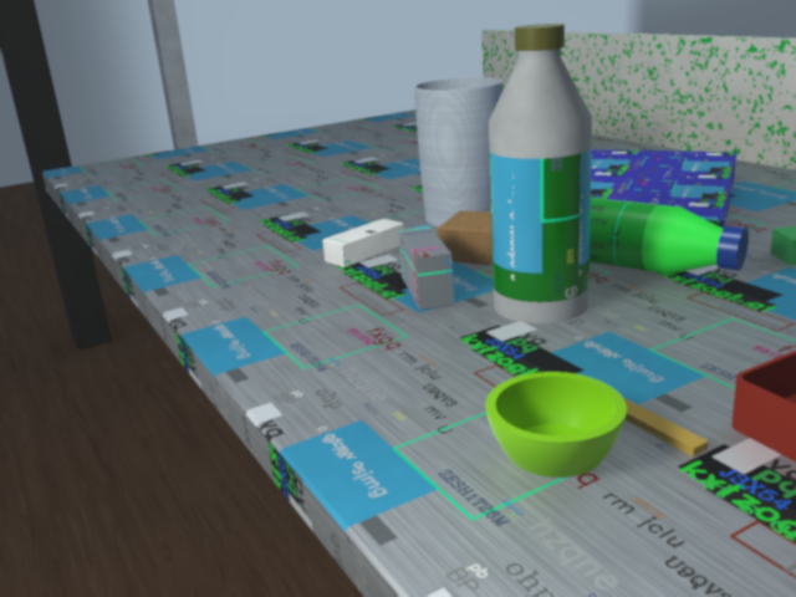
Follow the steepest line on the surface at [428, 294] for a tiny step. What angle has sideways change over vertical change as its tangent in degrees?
0 deg.

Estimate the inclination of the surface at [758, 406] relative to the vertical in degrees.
0 deg.

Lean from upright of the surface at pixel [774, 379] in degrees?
0 deg.

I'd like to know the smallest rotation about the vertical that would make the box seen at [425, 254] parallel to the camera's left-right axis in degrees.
80 deg.

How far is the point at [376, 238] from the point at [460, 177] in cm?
10.1 centimeters.

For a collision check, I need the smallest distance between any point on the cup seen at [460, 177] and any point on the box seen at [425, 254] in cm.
11.5 centimeters.

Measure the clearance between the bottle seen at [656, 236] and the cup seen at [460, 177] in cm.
8.2 centimeters.

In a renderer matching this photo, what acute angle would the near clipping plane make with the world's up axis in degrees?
22 deg.

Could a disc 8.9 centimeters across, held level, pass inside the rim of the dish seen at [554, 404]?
Nope.

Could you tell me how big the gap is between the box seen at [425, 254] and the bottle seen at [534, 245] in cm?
2.8 centimeters.

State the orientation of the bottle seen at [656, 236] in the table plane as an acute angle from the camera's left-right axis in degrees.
37 deg.

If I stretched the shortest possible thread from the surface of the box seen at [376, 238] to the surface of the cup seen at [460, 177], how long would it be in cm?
5.4 centimeters.

